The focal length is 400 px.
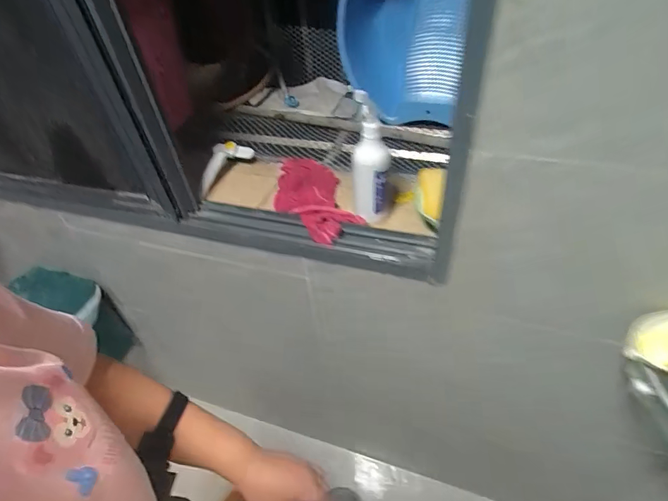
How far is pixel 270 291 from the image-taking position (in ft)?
2.736

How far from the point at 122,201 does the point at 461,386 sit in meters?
0.786

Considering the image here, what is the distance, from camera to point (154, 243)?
33.44 inches

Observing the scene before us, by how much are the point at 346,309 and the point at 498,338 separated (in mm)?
279

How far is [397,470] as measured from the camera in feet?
4.359

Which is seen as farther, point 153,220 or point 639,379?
point 153,220

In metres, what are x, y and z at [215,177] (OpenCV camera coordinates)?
(-0.280, -0.173, 0.946)

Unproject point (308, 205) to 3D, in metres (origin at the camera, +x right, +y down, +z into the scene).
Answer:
(-0.047, -0.082, 0.736)

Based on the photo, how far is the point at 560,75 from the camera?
389 mm

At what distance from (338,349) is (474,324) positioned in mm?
336

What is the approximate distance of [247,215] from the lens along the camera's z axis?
76.6 cm

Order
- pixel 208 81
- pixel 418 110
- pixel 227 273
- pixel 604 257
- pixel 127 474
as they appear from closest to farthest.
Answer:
pixel 127 474 → pixel 604 257 → pixel 227 273 → pixel 418 110 → pixel 208 81

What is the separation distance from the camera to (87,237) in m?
0.917

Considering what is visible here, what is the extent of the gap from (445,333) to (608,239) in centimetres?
31.4

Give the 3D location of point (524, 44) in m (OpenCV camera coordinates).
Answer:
(0.179, -0.193, 0.380)

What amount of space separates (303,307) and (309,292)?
6.3cm

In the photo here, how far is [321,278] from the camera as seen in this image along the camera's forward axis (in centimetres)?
74.2

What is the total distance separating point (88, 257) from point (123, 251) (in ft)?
0.431

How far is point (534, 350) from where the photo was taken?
2.268ft

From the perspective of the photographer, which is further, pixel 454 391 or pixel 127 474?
pixel 454 391

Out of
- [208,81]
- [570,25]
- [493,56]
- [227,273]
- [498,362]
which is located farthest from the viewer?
[208,81]

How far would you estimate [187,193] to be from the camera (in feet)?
2.495

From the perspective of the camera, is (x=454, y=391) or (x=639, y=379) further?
(x=454, y=391)
